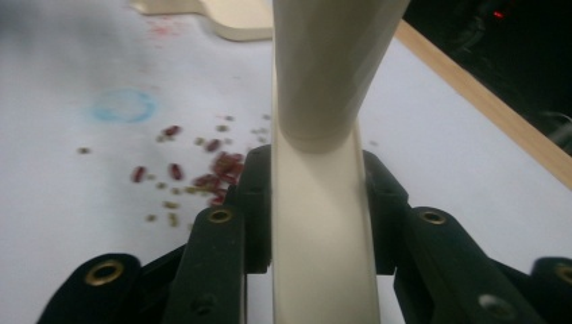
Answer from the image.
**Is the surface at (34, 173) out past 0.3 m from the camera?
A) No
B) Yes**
A

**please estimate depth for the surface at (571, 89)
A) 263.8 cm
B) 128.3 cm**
B

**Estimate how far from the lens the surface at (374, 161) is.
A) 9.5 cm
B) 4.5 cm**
A

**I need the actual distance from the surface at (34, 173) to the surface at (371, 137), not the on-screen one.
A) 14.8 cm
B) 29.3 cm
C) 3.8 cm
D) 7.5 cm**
B

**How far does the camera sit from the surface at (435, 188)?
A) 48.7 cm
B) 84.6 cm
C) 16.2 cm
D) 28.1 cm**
D

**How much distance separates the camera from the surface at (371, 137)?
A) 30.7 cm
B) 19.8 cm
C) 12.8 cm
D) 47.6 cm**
A

